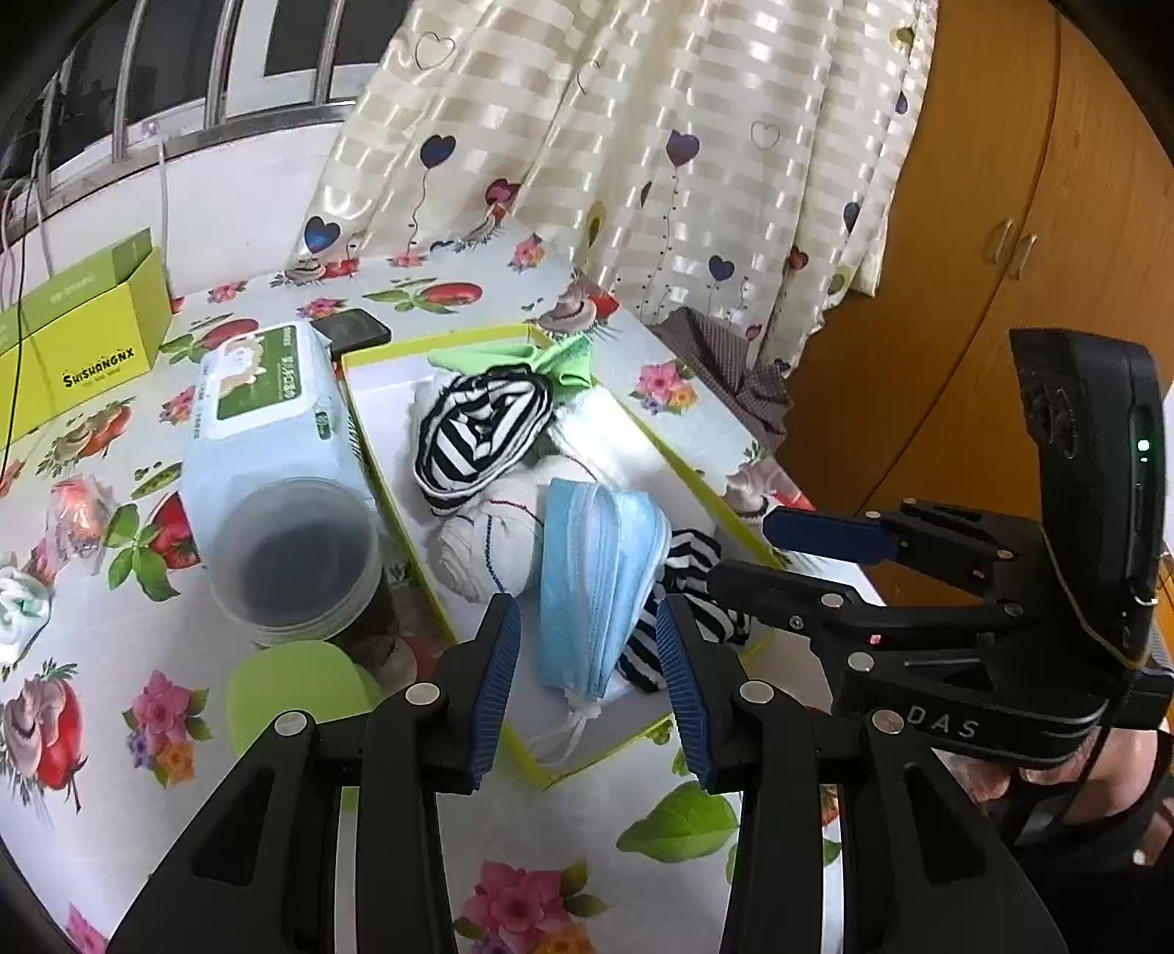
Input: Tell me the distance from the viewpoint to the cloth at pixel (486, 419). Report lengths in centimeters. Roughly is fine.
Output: 19
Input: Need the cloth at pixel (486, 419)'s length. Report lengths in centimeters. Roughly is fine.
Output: 7
